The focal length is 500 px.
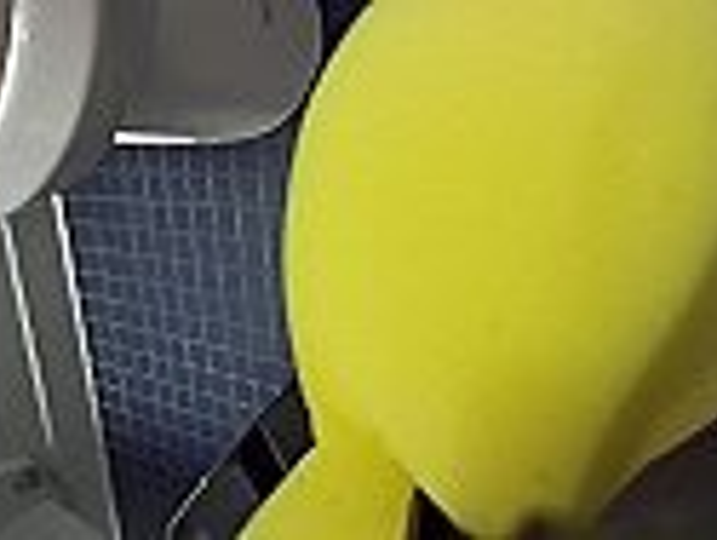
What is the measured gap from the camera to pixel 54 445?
3.655 ft

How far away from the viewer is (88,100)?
375 millimetres

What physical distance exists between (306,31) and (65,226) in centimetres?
73.0

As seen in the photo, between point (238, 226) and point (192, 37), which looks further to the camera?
point (238, 226)

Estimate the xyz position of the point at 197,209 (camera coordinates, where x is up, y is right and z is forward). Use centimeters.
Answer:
(10.3, -27.3, 87.0)

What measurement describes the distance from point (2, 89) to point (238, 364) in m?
0.641

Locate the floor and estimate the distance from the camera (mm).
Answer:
(169, 313), 973 mm

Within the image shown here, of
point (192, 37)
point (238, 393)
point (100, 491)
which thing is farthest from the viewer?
point (100, 491)

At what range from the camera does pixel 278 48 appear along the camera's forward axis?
0.615 m

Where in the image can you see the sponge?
(547,249)

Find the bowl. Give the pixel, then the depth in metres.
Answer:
(2, 135), 0.359 metres

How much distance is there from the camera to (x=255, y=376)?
0.892 metres

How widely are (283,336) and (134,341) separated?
403 millimetres

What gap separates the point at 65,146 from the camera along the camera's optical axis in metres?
0.396

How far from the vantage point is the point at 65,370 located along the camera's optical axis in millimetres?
1116

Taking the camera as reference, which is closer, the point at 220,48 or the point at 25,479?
the point at 220,48

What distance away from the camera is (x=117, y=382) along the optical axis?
1113 mm

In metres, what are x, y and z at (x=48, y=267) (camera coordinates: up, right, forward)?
(0.006, -0.642, 1.068)

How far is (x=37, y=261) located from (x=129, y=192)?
27.8cm

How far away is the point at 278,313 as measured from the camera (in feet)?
2.701
